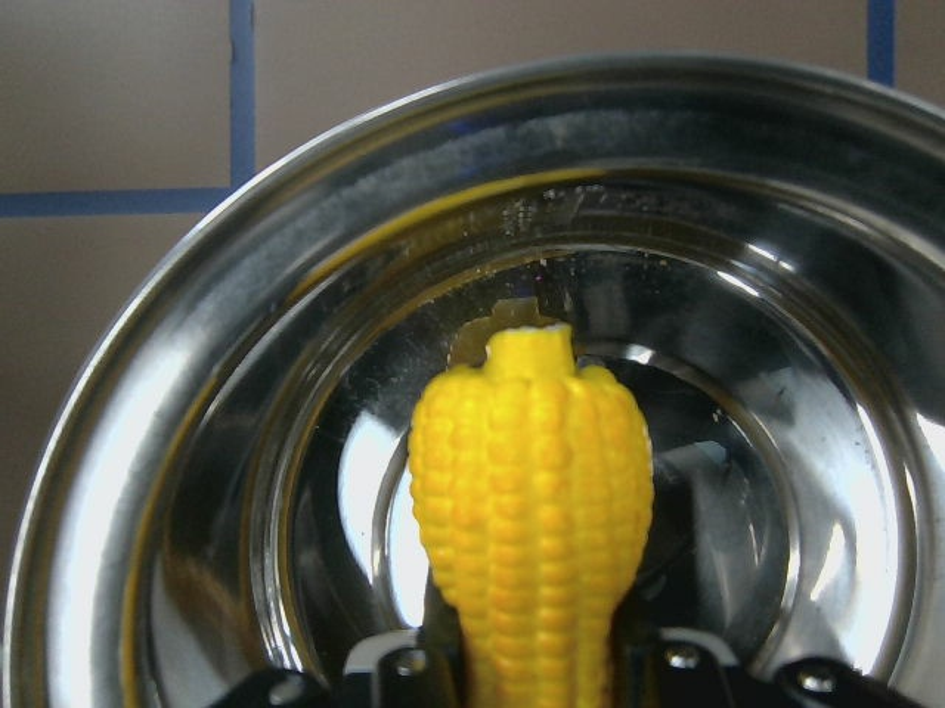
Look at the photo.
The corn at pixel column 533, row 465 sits 4.6cm from the gripper's fingertips.
